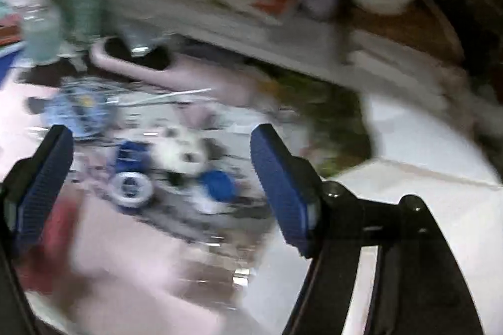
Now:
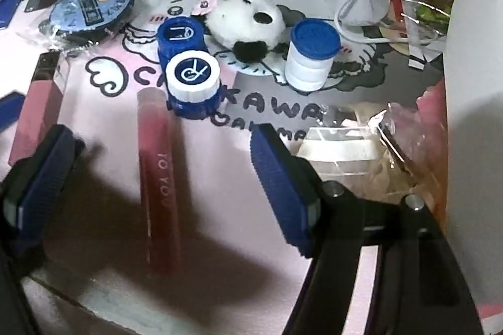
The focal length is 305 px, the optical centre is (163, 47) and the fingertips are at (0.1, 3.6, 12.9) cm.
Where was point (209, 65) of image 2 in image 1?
[142, 185]
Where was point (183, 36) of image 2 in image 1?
[130, 158]
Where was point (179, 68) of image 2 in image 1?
[121, 182]
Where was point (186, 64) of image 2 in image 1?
[126, 181]
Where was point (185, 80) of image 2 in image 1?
[123, 192]
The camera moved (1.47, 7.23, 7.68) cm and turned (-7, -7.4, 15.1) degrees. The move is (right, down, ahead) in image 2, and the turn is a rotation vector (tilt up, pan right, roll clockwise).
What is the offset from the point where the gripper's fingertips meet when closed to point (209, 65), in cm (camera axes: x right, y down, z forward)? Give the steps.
In image 1: (142, 185)
Lens distortion: too large to triangulate
Depth: about 16.8 cm
Right of the camera = (x - centre x) * depth / focal length = (209 - 163) * 16.8 / 305 = 2.5 cm
Down from the camera = (y - centre y) * depth / focal length = (65 - 47) * 16.8 / 305 = 1.0 cm
From the fingertips = (right, down, depth) - fingertips = (2.5, 1.0, 16.8) - (0.1, 3.6, 12.9) = (2.4, -2.6, 3.9) cm
Would the fingertips close on that exact spot? no
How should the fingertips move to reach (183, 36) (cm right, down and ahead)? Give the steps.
In image 1: (130, 158)
Lens distortion: too large to triangulate
Depth: about 18.7 cm
Right of the camera = (x - centre x) * depth / focal length = (183 - 163) * 18.7 / 305 = 1.2 cm
Down from the camera = (y - centre y) * depth / focal length = (36 - 47) * 18.7 / 305 = -0.7 cm
From the fingertips = (right, down, depth) - fingertips = (1.2, -0.7, 18.7) - (0.1, 3.6, 12.9) = (1.1, -4.3, 5.8) cm
Would the fingertips close on that exact spot? no
